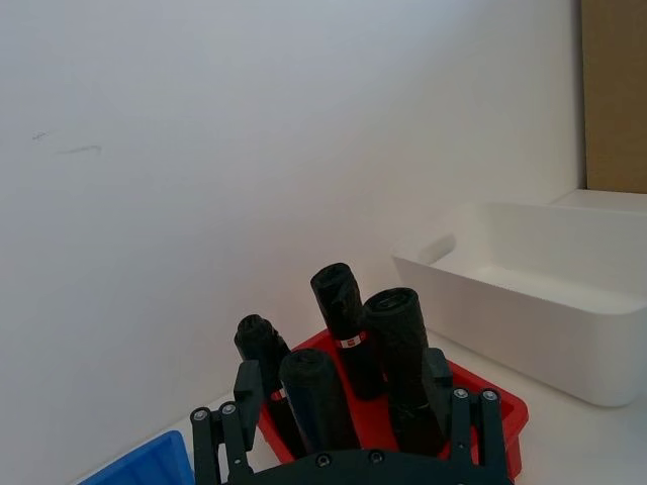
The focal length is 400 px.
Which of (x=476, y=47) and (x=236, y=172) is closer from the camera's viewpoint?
(x=236, y=172)

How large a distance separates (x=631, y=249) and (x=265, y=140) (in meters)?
0.453

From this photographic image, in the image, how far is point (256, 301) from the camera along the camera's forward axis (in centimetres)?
53.5

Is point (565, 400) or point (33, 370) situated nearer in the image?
point (565, 400)

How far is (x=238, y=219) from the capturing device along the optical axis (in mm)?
504

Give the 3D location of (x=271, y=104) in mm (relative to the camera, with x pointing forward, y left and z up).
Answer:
(501, 68, 167)

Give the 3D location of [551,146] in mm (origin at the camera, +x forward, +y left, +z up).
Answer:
(790, -452, 182)

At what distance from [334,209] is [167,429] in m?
0.363

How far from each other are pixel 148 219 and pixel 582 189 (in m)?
0.855

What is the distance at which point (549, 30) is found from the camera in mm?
732

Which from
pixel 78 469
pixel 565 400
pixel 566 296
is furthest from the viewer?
pixel 566 296

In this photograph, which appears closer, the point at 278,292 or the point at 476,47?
the point at 278,292

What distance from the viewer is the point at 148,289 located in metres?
0.464

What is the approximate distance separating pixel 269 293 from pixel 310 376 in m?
0.280

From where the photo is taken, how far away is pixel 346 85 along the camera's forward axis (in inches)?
21.57

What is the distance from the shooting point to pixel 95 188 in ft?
1.384

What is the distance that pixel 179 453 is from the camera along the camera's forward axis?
368mm

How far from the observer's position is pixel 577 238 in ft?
1.647

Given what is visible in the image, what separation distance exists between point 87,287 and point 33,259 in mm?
58

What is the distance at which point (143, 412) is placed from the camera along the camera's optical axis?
486 mm

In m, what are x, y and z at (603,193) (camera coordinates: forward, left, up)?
(0.788, -0.554, 0.087)

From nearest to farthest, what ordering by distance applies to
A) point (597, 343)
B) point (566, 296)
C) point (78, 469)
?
point (597, 343) < point (78, 469) < point (566, 296)

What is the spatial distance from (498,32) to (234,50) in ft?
1.537
